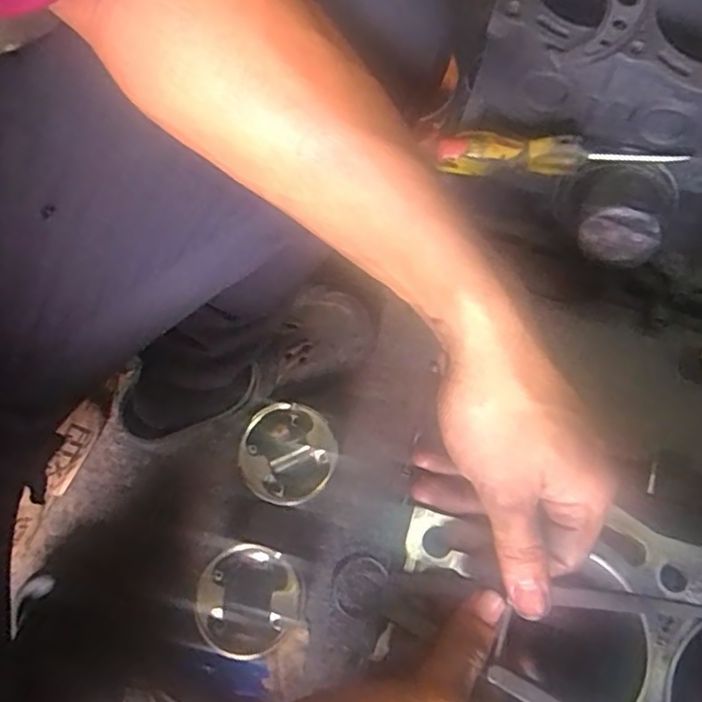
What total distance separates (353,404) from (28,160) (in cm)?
40.8

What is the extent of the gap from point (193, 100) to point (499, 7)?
311mm

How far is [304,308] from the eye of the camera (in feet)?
2.182

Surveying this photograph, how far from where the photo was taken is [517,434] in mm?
268

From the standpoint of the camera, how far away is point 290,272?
48.4cm

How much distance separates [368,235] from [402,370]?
414 millimetres

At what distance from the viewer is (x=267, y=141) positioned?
0.280 meters

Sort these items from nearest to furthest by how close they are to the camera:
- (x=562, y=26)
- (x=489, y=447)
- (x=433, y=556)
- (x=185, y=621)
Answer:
(x=489, y=447) → (x=433, y=556) → (x=562, y=26) → (x=185, y=621)

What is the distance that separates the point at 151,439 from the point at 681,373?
54.4 centimetres

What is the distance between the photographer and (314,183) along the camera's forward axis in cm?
28.4

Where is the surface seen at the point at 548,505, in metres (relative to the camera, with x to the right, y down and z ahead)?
(0.086, 0.068, 0.291)

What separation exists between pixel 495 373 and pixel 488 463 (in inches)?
1.45

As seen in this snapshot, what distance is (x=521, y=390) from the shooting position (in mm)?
266

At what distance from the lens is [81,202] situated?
0.365 meters

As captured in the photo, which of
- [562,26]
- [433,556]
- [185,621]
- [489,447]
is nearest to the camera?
[489,447]

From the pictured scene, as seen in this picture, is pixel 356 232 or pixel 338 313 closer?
pixel 356 232

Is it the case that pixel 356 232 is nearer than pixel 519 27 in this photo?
Yes

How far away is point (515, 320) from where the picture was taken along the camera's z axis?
0.268 metres

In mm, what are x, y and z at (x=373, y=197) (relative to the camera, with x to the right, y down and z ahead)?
(9, -64, 276)

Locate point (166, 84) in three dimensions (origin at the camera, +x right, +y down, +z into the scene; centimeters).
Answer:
(-7.8, -11.3, 28.1)

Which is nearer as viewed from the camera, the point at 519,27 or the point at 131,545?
the point at 519,27

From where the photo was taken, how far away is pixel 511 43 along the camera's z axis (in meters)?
0.497

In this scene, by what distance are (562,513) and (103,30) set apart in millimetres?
286
